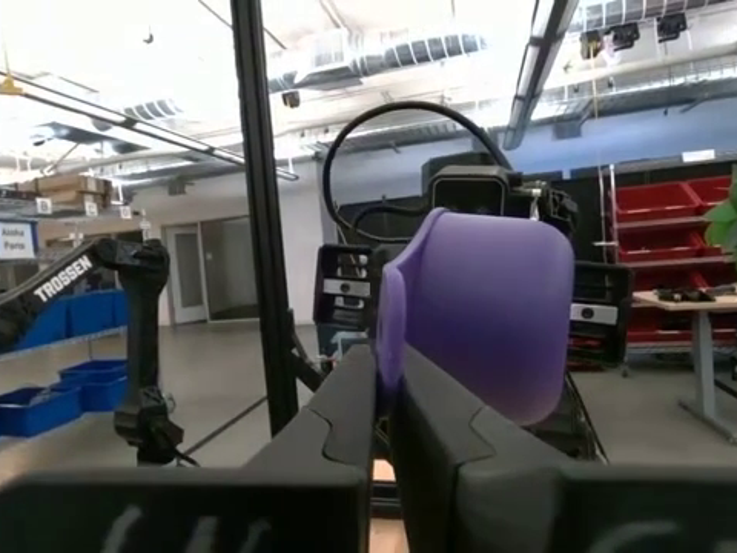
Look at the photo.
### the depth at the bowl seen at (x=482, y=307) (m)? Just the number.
0.134

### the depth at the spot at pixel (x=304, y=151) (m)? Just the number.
5.154

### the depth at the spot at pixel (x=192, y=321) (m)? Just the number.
5.309

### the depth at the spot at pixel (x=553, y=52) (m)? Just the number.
3.130

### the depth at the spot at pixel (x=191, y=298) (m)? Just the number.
5.282

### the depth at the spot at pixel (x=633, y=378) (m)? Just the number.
3.756

